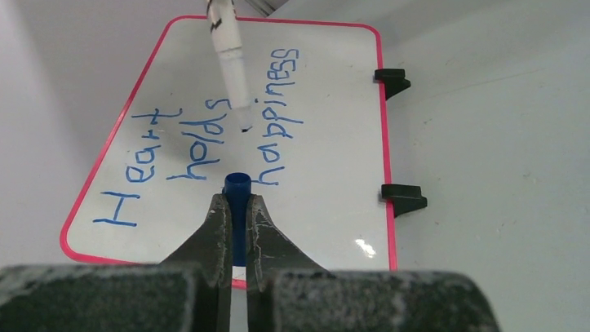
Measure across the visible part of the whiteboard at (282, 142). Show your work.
Physical size ≈ 27.9 cm
Edge pixels: (109, 138), (388, 146)
Apparent size = sqrt((388 - 109)^2 + (146 - 138)^2) = 279 px
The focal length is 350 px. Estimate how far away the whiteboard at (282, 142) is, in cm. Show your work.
Distance = focal length * physical size / apparent size = 350 * 27.9 / 279 = 35.0 cm
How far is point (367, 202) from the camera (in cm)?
30.1
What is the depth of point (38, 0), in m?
0.650
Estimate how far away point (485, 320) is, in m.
0.031
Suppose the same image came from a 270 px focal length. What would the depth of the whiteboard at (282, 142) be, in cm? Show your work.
Distance = focal length * physical size / apparent size = 270 * 27.9 / 279 = 27.0 cm
